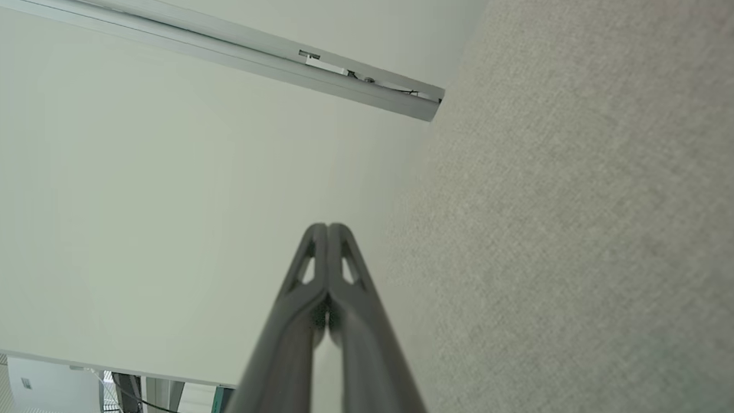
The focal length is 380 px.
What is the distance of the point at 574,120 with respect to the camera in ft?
0.645

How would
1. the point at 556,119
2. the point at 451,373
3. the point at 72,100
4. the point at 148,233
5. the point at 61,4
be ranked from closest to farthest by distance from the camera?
the point at 556,119
the point at 451,373
the point at 61,4
the point at 72,100
the point at 148,233

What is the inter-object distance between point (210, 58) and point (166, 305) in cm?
64.7

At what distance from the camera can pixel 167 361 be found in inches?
41.66

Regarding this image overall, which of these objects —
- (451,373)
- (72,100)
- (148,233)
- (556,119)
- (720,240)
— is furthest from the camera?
(148,233)

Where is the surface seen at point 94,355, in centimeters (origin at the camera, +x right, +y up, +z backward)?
(-80.9, -44.3, -102.3)

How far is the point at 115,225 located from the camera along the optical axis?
0.773 meters

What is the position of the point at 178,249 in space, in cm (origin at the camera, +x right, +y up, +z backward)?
(-43.4, -9.8, -82.3)

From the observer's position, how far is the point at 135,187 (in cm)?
72.7

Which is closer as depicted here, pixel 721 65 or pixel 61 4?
pixel 721 65

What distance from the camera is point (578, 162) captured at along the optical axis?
0.187 metres

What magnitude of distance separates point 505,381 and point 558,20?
205mm

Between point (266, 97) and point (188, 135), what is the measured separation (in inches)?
6.59

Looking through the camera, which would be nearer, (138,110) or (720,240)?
(720,240)

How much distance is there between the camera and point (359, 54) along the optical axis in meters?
0.629

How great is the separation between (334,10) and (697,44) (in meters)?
0.534

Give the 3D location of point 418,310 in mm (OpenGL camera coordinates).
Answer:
(41, -83, -302)

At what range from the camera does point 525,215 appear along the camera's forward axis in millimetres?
213

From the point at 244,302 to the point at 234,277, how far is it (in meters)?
0.092

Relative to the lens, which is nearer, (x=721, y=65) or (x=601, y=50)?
(x=721, y=65)

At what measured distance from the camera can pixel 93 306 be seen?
90.6 centimetres

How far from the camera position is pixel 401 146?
2.393 feet

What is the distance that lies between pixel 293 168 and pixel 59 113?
1.439 feet
